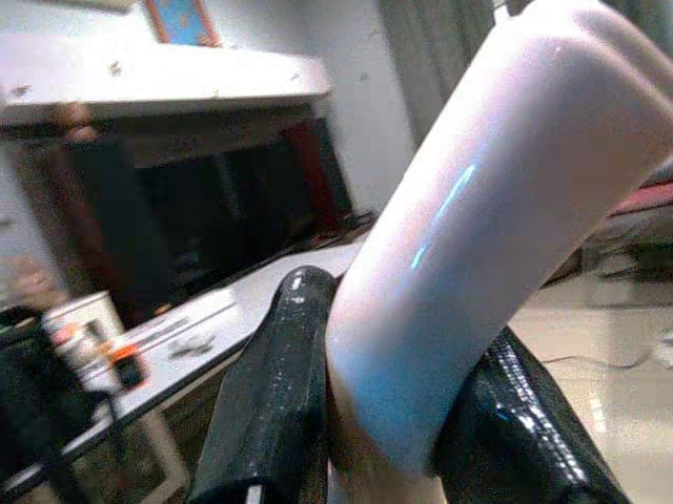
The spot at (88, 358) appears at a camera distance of 33 inches.
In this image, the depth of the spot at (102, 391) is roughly 33 inches.
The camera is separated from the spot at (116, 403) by 35 inches.
